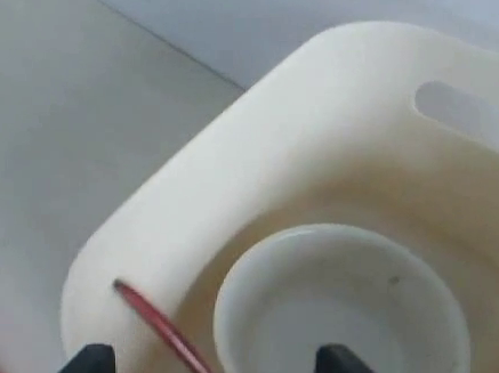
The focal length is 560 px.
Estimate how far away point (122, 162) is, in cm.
42.7
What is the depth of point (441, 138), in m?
0.32
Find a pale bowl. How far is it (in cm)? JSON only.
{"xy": [339, 326], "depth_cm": 34.0}
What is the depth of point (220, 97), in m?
0.46
